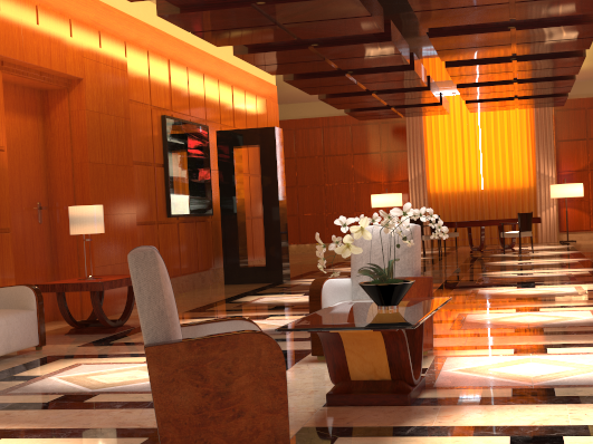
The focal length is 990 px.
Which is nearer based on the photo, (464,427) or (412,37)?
(464,427)

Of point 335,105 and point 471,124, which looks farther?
point 471,124

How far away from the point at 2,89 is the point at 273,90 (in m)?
11.2

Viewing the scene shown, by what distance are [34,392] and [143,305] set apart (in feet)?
9.07

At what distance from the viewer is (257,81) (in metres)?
19.5

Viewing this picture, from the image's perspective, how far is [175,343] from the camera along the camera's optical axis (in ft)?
13.1

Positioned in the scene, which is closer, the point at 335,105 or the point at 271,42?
the point at 271,42

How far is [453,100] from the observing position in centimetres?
2649

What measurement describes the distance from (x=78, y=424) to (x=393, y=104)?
635 inches

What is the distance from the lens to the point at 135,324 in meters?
10.5

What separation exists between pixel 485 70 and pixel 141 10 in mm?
5866

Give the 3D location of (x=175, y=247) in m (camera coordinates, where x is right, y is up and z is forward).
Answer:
(-1.75, -0.37, 14.38)

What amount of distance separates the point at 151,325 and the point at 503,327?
5.12 meters

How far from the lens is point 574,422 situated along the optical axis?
186 inches

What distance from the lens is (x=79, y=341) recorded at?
917 cm

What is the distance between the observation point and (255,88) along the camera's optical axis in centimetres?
1931

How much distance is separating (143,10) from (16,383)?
796 cm

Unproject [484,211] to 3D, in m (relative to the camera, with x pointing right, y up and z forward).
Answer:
(5.02, 0.28, 26.40)

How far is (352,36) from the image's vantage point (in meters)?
13.0

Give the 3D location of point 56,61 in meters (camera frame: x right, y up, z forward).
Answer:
(-2.56, 1.70, 10.63)

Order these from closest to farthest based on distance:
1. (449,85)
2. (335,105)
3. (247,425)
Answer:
(247,425), (335,105), (449,85)

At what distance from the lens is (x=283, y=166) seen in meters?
16.2

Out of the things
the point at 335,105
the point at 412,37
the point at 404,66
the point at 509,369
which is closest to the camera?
the point at 509,369
